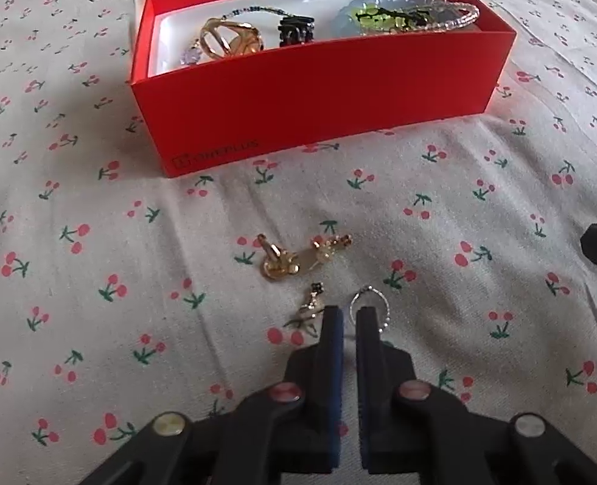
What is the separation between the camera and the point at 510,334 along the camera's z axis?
0.12 metres

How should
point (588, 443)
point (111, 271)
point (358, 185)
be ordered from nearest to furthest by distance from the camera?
1. point (588, 443)
2. point (111, 271)
3. point (358, 185)

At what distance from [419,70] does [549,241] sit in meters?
0.10

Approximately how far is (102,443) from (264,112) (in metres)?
0.14

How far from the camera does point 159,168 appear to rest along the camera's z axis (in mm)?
167

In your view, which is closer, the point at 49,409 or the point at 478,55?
the point at 49,409

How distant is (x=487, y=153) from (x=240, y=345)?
0.15 m

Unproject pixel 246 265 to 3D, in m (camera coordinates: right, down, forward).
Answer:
(-0.020, 0.009, 0.144)

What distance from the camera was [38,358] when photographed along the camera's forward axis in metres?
0.12

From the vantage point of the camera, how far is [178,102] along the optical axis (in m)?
0.14

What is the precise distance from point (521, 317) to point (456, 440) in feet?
0.28

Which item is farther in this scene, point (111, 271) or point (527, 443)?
point (111, 271)

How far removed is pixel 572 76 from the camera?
0.662 ft

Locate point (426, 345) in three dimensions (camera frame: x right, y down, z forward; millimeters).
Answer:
(45, 37, 125)

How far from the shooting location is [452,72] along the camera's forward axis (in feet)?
0.51

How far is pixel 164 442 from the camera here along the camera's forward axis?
64mm

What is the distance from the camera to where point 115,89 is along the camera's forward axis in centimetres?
19.7

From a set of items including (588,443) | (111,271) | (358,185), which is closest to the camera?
(588,443)

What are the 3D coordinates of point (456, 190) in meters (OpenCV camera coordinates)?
(0.070, -0.023, 0.156)

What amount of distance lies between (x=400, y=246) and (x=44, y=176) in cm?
18.0

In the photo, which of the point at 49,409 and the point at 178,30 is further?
the point at 178,30

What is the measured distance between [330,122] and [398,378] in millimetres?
122

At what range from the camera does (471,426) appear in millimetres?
62
